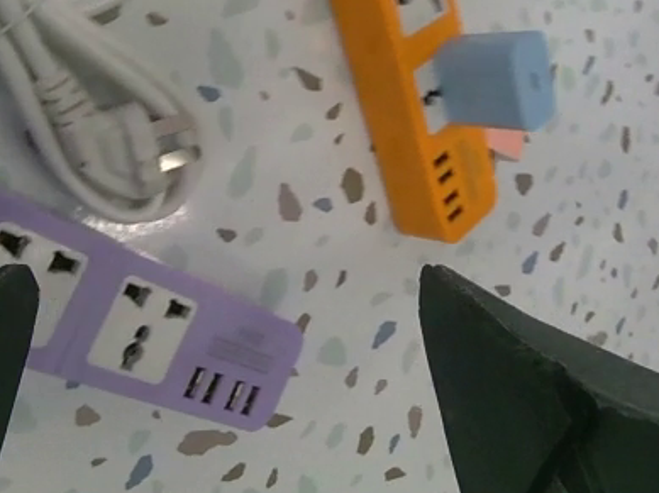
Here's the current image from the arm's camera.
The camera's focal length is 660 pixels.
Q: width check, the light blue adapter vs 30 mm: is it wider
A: Yes
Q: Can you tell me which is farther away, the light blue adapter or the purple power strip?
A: light blue adapter
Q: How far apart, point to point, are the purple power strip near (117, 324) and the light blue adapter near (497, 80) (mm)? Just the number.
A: 187
